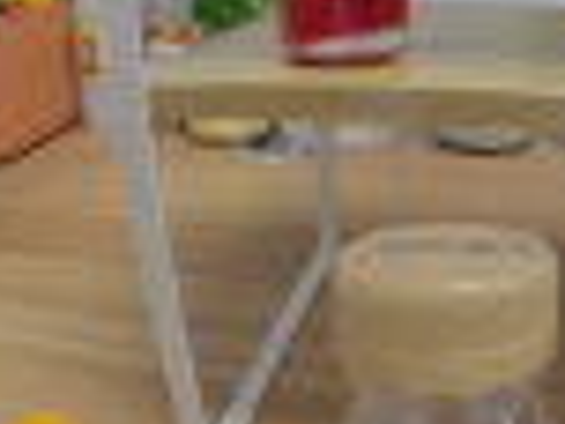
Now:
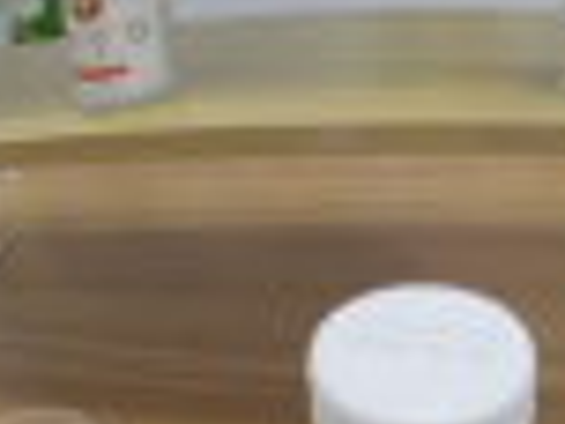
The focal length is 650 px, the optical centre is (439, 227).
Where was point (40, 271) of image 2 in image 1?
hidden
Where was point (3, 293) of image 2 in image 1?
hidden
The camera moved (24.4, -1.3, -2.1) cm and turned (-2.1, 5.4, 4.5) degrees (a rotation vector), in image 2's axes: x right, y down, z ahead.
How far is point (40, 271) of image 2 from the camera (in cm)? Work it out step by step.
Match in image 1: hidden, so can't triangulate
Depth ≈ 40.6 cm
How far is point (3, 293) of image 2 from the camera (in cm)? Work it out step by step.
Match in image 1: hidden, so can't triangulate
Depth ≈ 37.9 cm
